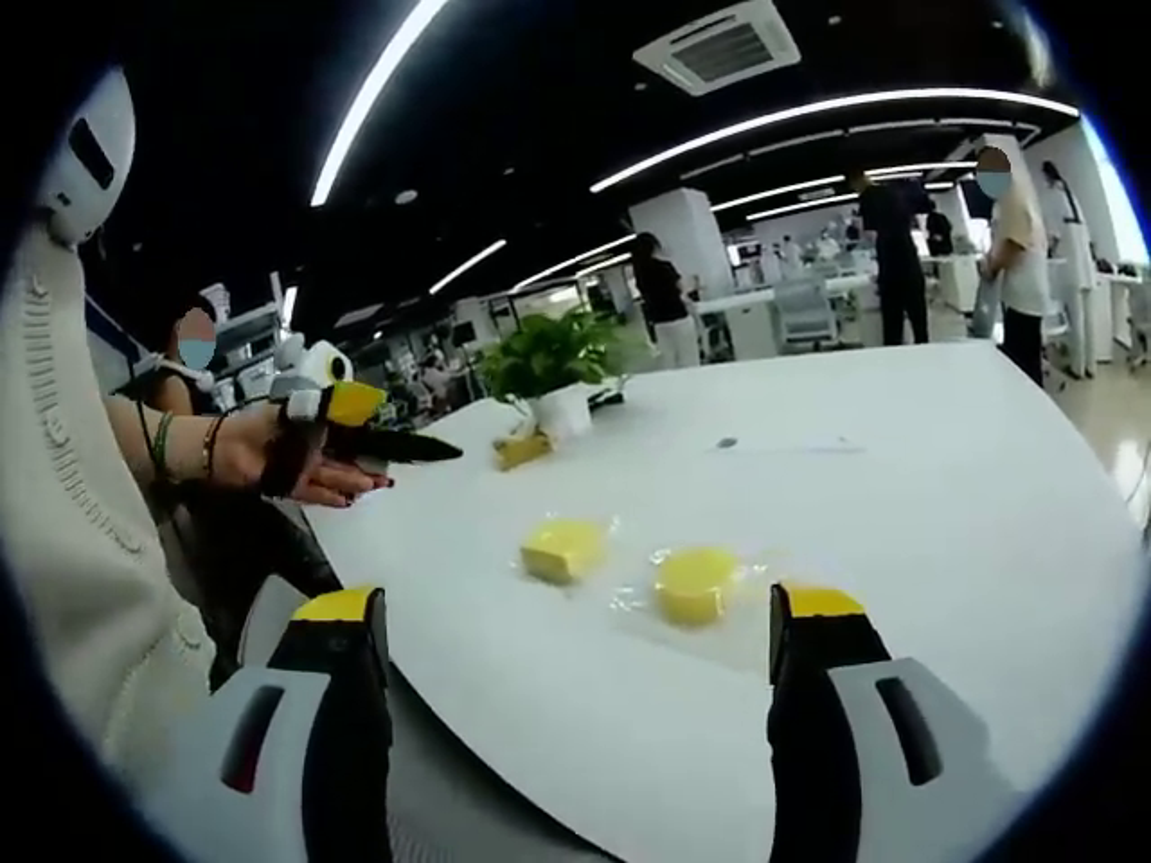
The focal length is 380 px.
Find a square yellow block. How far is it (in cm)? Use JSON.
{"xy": [562, 547], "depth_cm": 44.8}
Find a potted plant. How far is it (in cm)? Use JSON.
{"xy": [562, 369], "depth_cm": 90.0}
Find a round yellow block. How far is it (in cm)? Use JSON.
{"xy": [695, 585], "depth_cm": 31.6}
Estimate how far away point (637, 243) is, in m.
2.982
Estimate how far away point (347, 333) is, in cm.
539.5
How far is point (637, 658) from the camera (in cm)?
29.7
